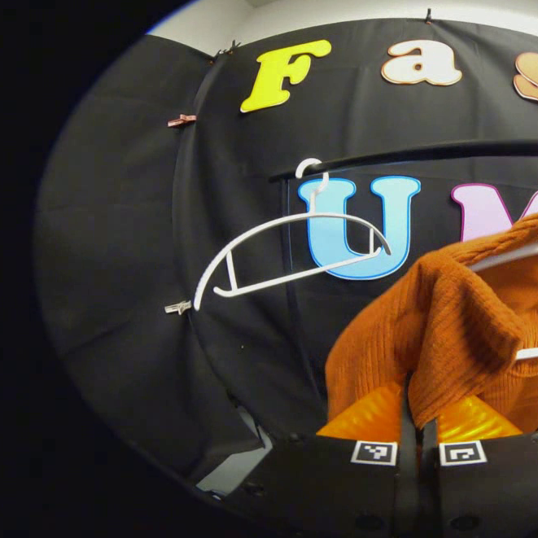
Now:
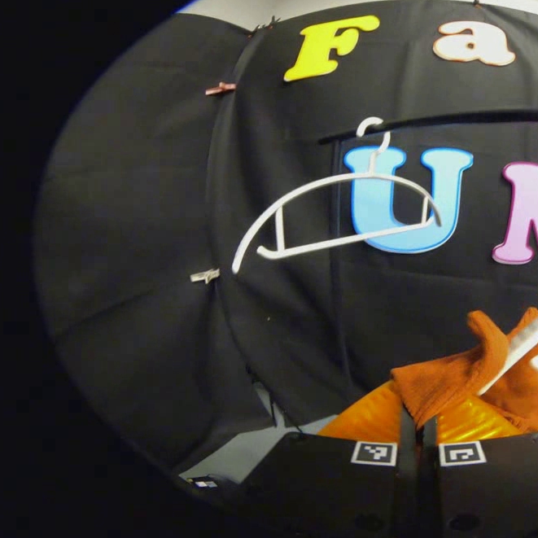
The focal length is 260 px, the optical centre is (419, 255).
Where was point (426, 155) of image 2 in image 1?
[375, 183]
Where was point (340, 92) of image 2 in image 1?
[293, 121]
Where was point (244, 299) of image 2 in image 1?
[217, 329]
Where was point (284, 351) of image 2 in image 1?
[260, 376]
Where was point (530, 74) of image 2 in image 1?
[477, 91]
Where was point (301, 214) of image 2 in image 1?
[260, 247]
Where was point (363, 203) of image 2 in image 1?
[319, 234]
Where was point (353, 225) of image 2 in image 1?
[311, 255]
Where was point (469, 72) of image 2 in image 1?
[416, 95]
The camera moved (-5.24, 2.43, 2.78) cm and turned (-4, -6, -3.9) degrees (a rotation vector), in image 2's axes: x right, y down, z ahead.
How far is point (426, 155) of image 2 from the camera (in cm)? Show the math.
Same point in image 1: (375, 183)
Lens distortion: too large to triangulate
Estimated depth ≈ 62.0 cm
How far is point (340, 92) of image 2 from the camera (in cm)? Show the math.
Same point in image 1: (293, 121)
Lens distortion: too large to triangulate
Estimated depth ≈ 57.8 cm
